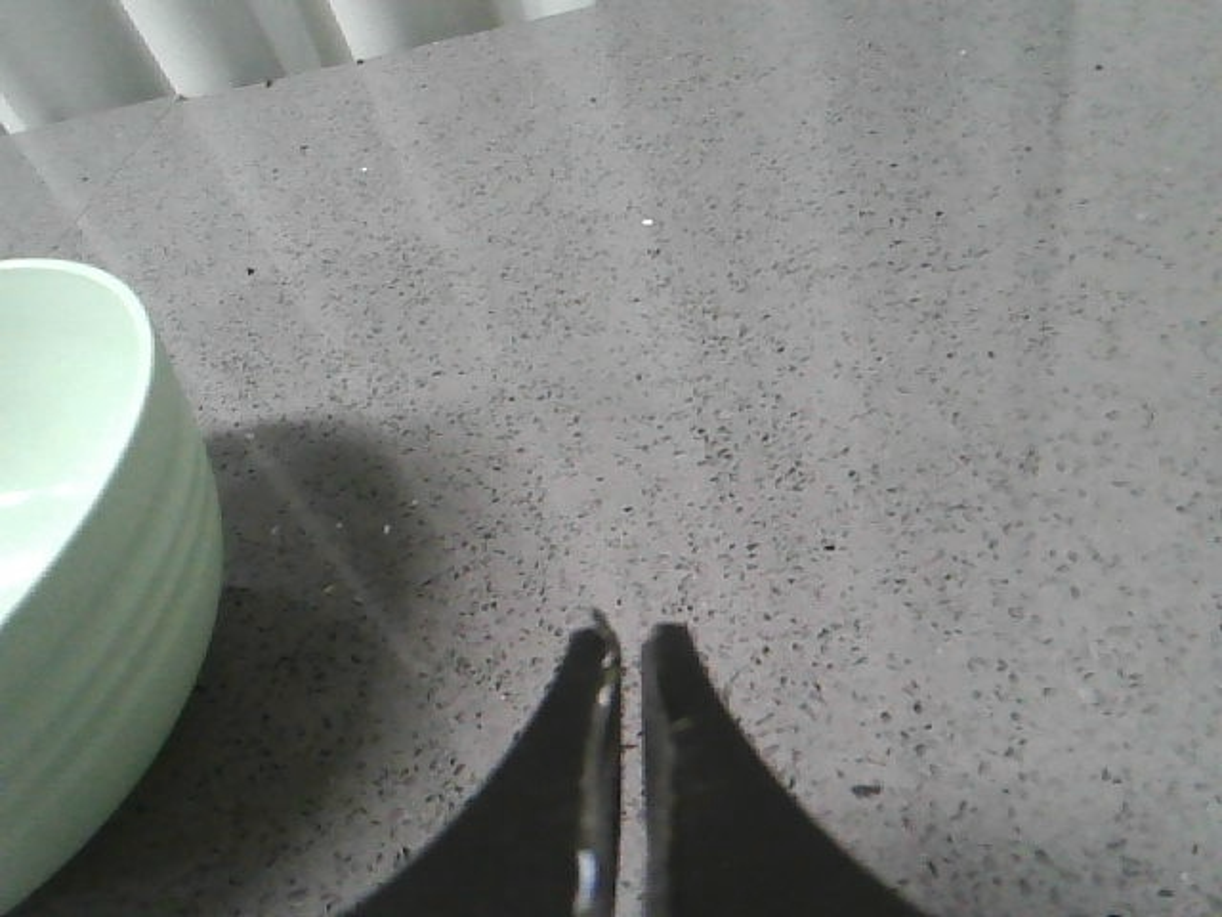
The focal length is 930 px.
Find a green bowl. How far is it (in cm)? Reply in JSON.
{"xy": [107, 488], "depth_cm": 18.0}
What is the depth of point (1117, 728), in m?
0.20
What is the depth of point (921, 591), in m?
0.23
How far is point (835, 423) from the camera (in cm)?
27.8
